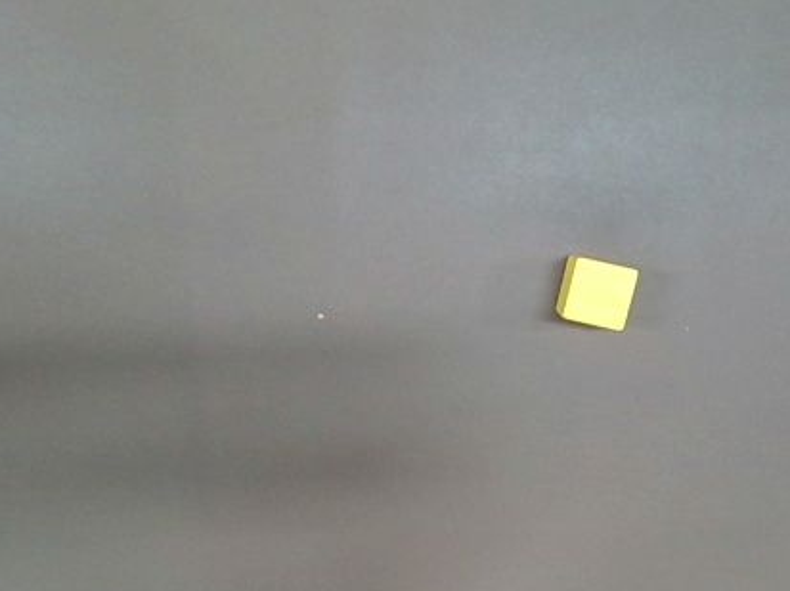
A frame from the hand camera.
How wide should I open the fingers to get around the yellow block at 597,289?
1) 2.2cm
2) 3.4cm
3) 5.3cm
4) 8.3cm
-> 3
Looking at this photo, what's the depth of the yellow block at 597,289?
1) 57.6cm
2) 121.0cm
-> 1
